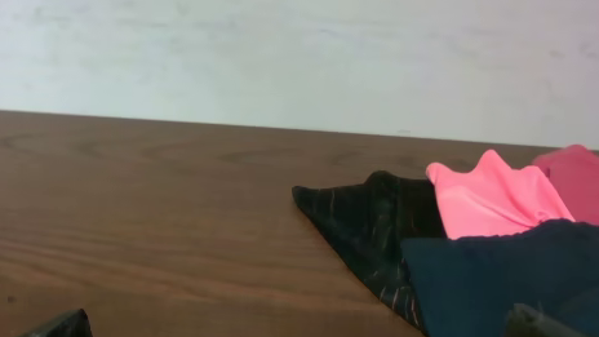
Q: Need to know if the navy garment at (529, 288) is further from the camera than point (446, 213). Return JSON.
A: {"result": false}
